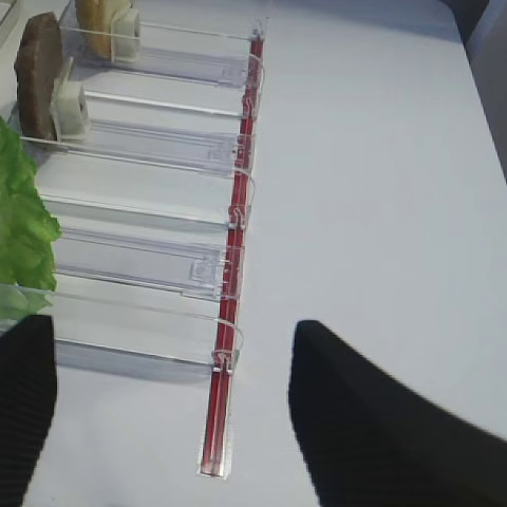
How far are the pincers' tips from the meat patty at 38,75? Reply in plain English.
I estimate 25.7 cm.

Before grasping the lettuce at 14,226, does the gripper need to go left?
yes

Tell me the distance between the camera and the lettuce at 14,226. Reply in plain English.
About 26.6 cm from the camera.

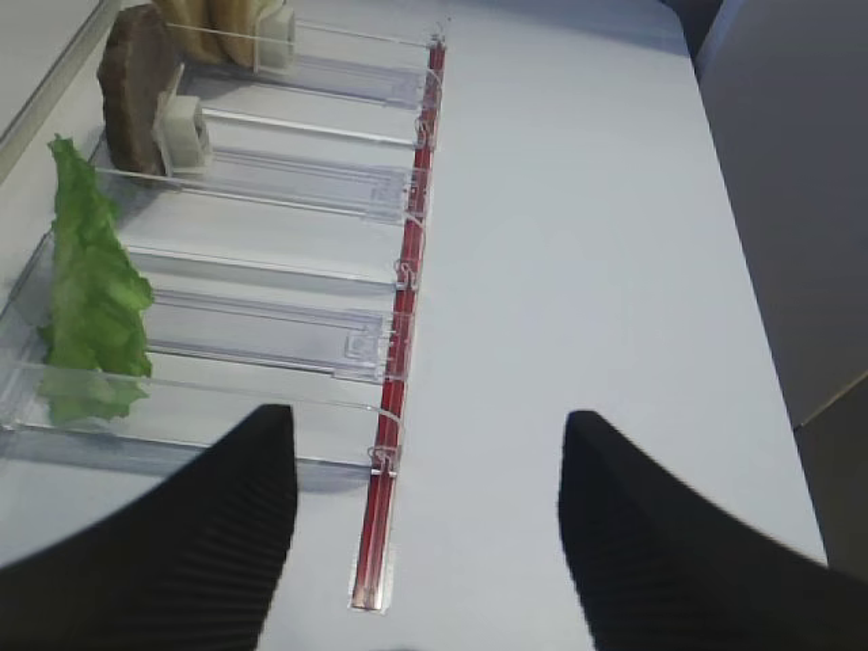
How far are the pincers' tips from the lettuce at 88,292? Reply in plain English.
I estimate 18.9 cm.

Before grasping the red strip at 406,311, does the gripper need to go left?
yes

Tell me the distance between the camera and the red strip at 406,311. Reply in plain English.
About 35.1 cm from the camera.

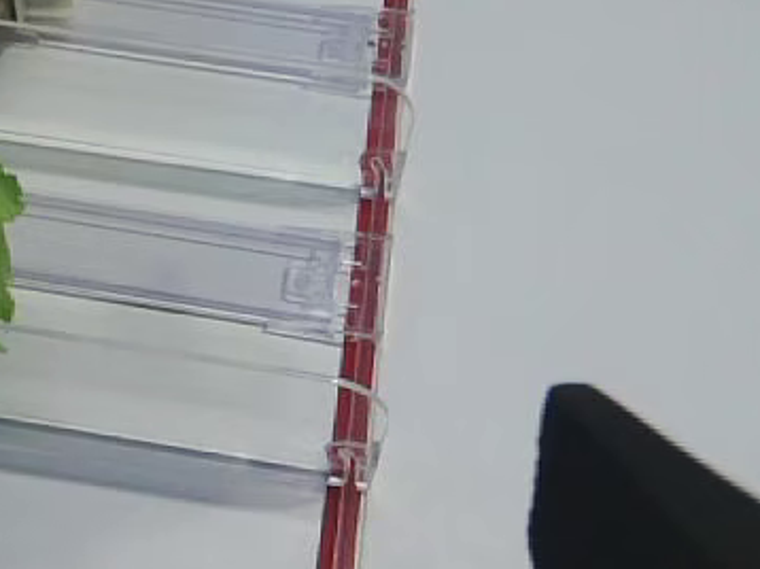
How far are the pincers' tips from the red strip at 370,270? Reply in plain English.
I estimate 22.3 cm.

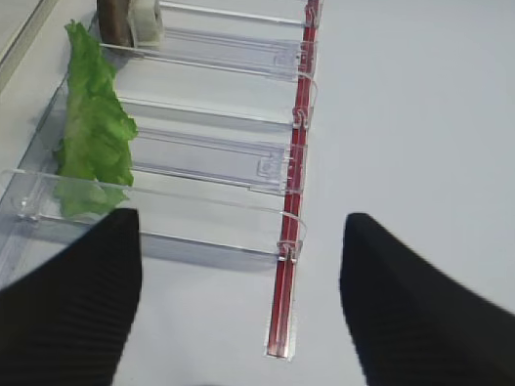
How far are the pincers' tips from the red strip at 290,239? Reply in plain English.
I estimate 18.9 cm.

